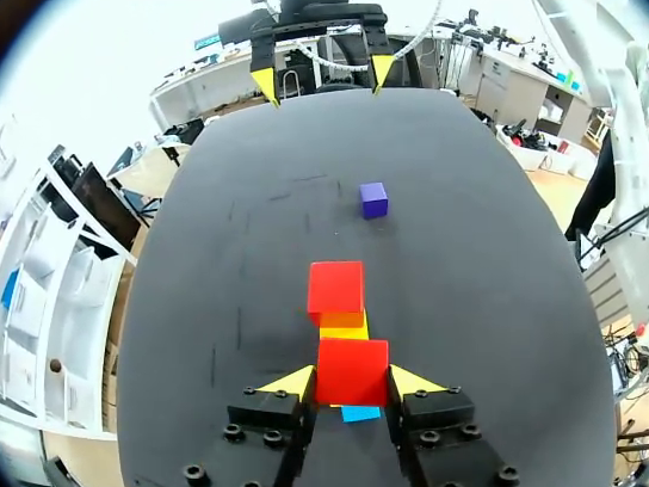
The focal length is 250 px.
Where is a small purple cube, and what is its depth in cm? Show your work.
Location: (375, 199)
Edges: (372, 182), (376, 216)
Apparent size = sqrt((376 - 372)^2 + (216 - 182)^2) = 34 px
True size ≈ 4.2 cm
Distance from the camera = focal length * true size / apparent size = 250 * 4.2 / 34 = 30.9 cm
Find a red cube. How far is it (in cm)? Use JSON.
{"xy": [353, 367], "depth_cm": 10.0}
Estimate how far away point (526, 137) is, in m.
1.352
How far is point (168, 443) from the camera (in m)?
0.183
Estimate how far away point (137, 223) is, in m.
1.380
